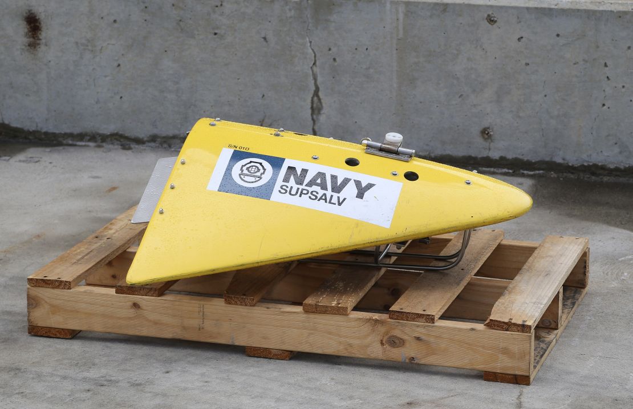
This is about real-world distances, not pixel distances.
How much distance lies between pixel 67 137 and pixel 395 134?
3422mm

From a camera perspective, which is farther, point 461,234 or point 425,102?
point 425,102

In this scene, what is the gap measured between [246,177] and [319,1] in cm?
251

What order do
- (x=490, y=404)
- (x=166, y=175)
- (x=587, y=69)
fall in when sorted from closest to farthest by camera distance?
(x=490, y=404) < (x=166, y=175) < (x=587, y=69)

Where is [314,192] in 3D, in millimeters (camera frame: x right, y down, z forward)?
(-7, -43, 3100)

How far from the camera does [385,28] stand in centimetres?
535

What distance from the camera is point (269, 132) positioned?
337 centimetres

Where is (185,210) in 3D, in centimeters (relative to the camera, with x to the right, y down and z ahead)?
(-47, 2, 314)

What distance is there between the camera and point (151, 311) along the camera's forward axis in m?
3.17

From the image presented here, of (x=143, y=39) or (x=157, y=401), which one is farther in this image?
(x=143, y=39)

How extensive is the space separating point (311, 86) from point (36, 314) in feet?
9.08

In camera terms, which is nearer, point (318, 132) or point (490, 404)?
point (490, 404)

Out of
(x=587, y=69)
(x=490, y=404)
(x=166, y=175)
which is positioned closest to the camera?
(x=490, y=404)

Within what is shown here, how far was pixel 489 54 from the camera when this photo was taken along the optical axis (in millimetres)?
5246

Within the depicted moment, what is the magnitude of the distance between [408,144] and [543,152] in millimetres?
843

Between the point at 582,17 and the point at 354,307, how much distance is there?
2487mm

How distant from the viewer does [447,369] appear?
3.02 m

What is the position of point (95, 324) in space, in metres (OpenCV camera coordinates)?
(-0.82, 0.45, 3.23)

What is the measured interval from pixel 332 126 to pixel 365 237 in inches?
106

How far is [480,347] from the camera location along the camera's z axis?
287 cm

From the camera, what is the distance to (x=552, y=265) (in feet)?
11.3

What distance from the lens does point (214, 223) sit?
3088 millimetres

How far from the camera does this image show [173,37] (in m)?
5.68
